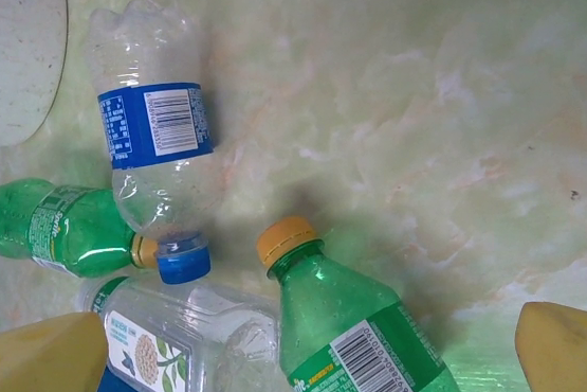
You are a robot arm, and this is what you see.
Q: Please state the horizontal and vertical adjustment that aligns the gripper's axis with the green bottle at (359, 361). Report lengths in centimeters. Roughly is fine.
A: Right by 2 cm / down by 6 cm.
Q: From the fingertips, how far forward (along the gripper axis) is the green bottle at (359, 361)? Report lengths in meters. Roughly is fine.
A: 0.04 m.
